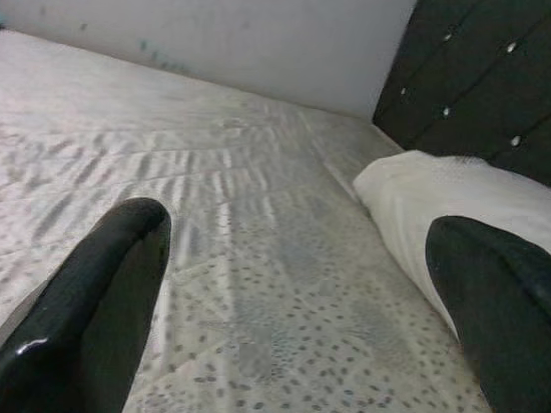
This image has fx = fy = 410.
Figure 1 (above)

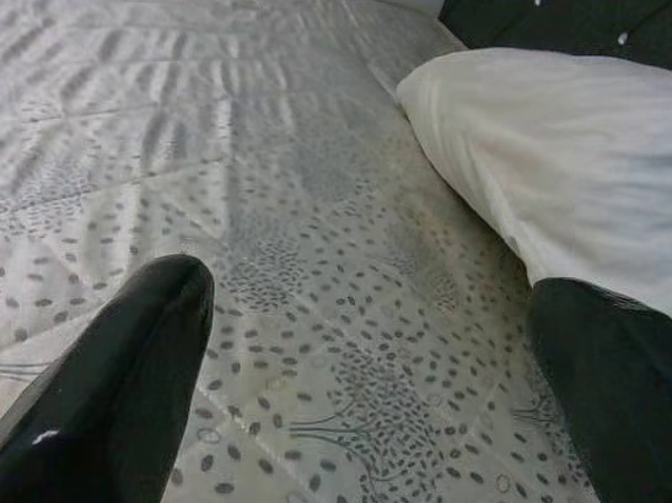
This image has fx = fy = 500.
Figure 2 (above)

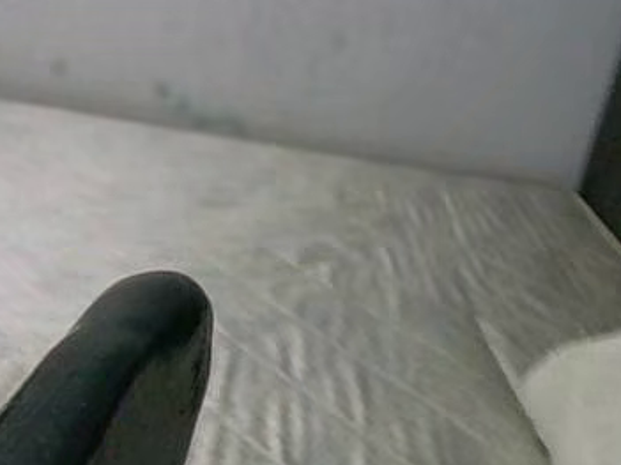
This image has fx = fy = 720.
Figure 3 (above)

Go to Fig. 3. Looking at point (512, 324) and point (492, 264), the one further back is point (492, 264).
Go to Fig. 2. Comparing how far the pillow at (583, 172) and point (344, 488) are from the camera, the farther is the pillow at (583, 172).
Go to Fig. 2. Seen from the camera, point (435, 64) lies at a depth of 27.2 inches.
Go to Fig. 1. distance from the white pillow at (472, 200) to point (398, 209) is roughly 4.5 inches
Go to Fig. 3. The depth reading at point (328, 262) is 39.2 inches.
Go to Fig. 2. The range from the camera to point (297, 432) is 10.5 inches.
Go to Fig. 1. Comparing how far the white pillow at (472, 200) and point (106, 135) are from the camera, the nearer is the white pillow at (472, 200).
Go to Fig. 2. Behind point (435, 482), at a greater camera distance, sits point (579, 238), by 3.6 inches.
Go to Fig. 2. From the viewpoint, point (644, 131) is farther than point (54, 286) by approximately 2.5 inches.
